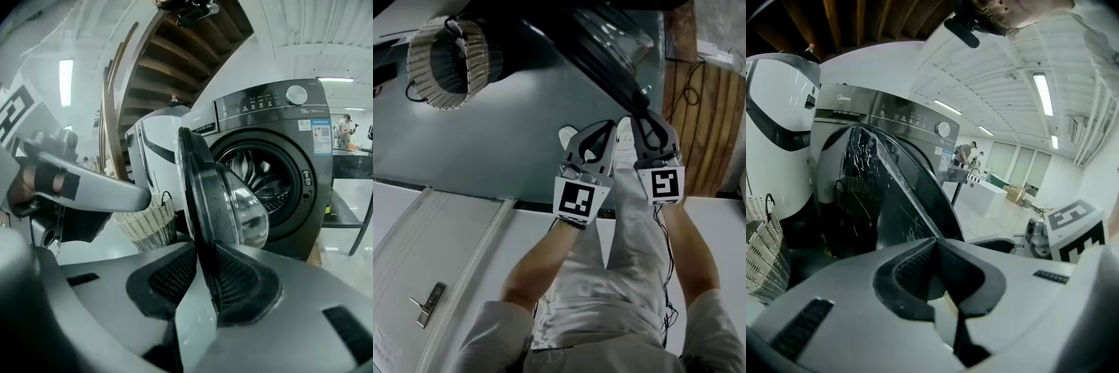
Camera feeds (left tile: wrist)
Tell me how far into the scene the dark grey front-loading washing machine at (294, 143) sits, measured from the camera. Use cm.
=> 23.8cm
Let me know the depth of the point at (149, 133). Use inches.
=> 33.0in
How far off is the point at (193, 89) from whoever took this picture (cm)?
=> 159.2cm
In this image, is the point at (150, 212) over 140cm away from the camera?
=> no
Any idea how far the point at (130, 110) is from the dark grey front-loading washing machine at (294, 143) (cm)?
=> 183.9cm
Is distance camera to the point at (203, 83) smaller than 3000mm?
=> yes
